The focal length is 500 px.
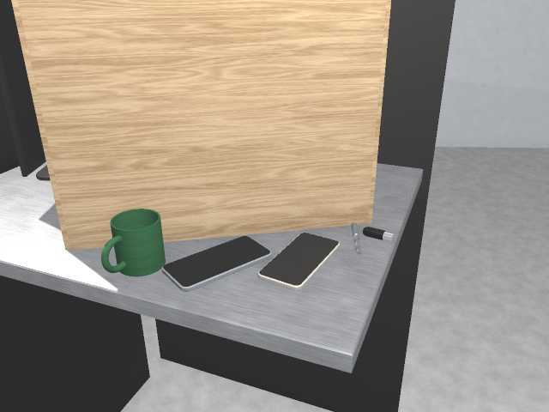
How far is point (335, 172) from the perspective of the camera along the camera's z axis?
2.671 ft

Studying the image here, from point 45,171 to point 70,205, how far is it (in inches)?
14.62

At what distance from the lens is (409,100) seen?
115.8cm

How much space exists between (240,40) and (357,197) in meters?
0.320

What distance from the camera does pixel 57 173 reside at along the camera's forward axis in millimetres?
736

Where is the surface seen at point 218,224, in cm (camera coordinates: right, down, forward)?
(-9.2, 3.0, 81.7)

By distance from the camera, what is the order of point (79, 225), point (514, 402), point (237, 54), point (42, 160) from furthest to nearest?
point (514, 402) → point (42, 160) → point (79, 225) → point (237, 54)

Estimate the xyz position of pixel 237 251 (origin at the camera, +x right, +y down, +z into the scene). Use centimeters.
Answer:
(-5.8, 7.1, 76.8)

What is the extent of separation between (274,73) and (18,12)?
1.136 ft

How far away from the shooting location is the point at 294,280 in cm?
69.8

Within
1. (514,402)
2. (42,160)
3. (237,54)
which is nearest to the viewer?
(237,54)

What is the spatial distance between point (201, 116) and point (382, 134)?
60.7cm

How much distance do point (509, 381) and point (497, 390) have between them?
0.072m

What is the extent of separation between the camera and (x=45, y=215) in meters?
0.903

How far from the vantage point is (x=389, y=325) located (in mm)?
1435

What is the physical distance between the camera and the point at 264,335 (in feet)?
2.018

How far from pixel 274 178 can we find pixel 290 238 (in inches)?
4.05

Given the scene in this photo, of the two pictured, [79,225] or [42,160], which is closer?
[79,225]

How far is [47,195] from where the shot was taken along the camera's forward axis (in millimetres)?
985

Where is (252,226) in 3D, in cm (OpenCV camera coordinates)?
(-3.6, 3.4, 83.0)

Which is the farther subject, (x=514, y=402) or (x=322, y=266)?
(x=514, y=402)

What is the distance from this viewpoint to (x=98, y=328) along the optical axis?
1486 mm
